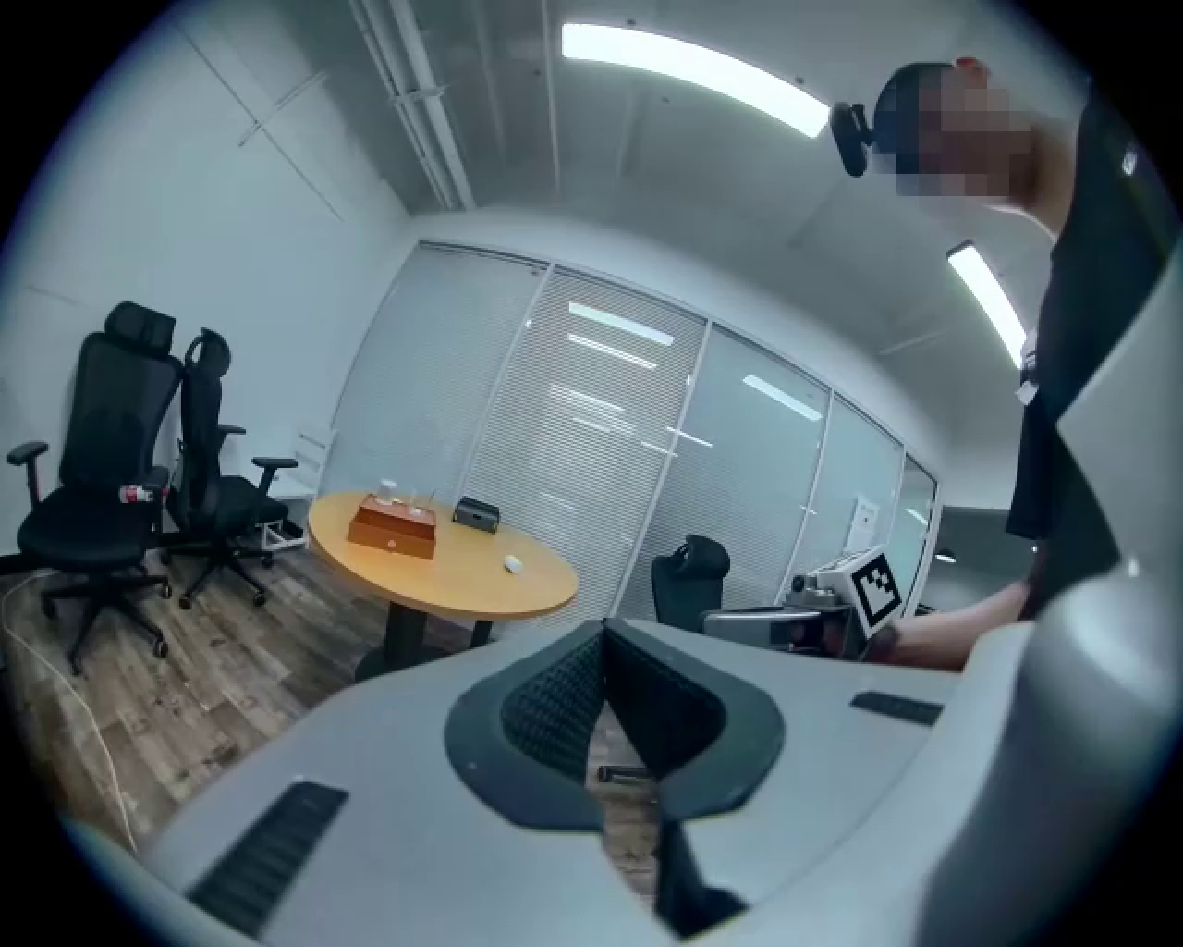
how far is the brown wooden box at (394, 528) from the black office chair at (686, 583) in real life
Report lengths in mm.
1052 millimetres or so.
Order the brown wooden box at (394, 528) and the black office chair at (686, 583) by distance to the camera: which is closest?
Looks like the brown wooden box.
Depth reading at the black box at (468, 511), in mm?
The black box at (468, 511) sits about 1187 millimetres away.
